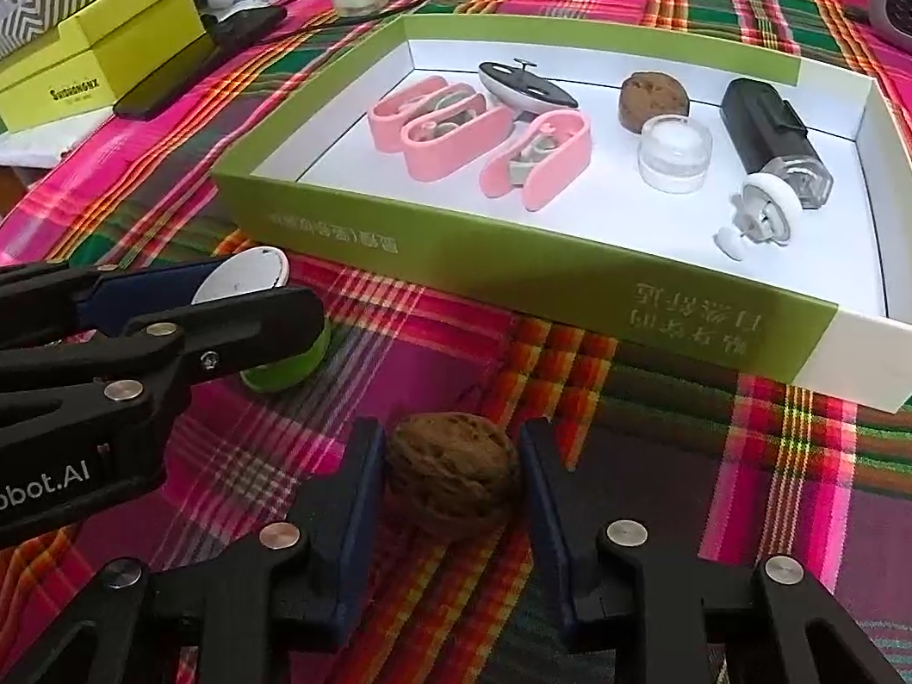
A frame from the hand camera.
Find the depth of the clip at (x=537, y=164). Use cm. Roughly 17.7 cm.
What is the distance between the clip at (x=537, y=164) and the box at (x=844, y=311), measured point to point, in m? Roughly 0.112 m.
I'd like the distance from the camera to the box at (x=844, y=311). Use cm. Roughly 9.5 cm.
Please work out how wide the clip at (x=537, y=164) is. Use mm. Roughly 24 mm.
